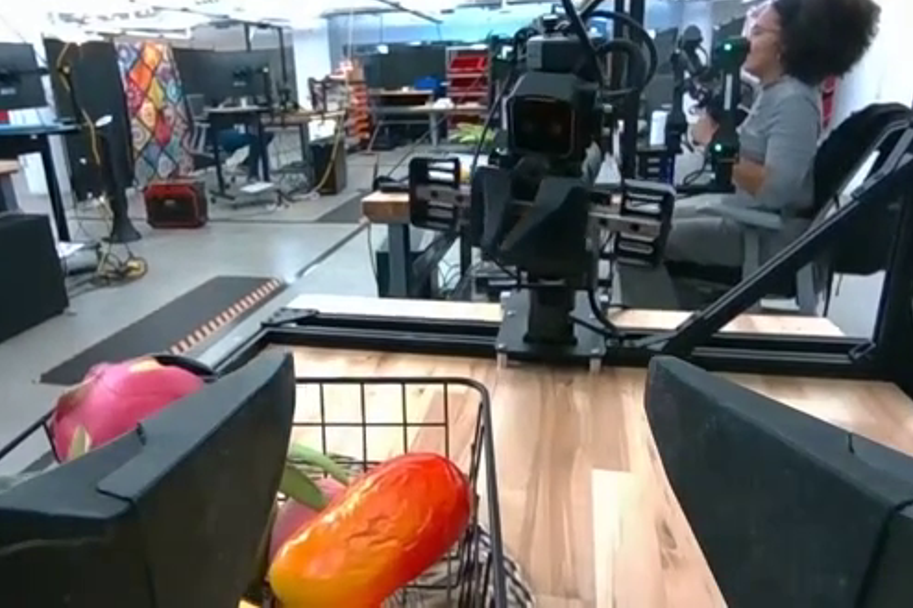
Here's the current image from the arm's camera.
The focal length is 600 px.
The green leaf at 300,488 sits 291 mm from the gripper's fingertips.
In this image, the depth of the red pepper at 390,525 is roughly 313 mm.
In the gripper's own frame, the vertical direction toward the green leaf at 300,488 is down.
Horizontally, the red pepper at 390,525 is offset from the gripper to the left.
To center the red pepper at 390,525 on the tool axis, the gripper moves 31 mm left and 172 mm down.
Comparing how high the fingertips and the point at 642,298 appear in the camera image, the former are lower.
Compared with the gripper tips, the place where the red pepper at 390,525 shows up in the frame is lower.
